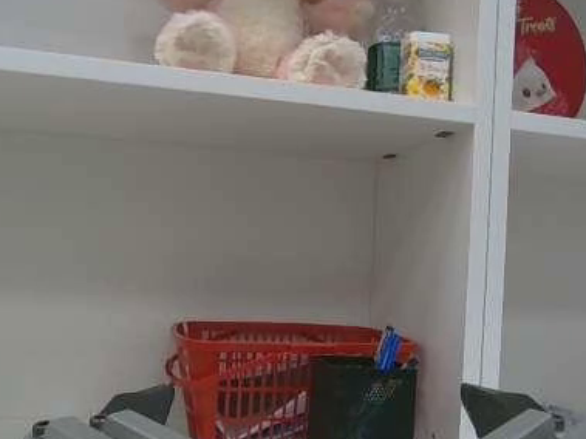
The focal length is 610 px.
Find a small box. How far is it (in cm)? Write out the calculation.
Position in the image: (425, 54)
Opposite edges: (401, 65), (450, 65)
Span in pixels = 450 - 401 = 49 px
True span ≈ 4.8 cm
Depth = focal length · true span / span in pixels = 610 · 4.8 / 49 = 59.8 cm
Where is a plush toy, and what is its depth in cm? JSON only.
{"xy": [263, 8], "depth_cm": 61.5}
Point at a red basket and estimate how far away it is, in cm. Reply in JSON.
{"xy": [240, 371], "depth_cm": 55.7}
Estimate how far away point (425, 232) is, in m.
0.642
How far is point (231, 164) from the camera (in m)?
0.736
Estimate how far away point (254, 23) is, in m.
0.603
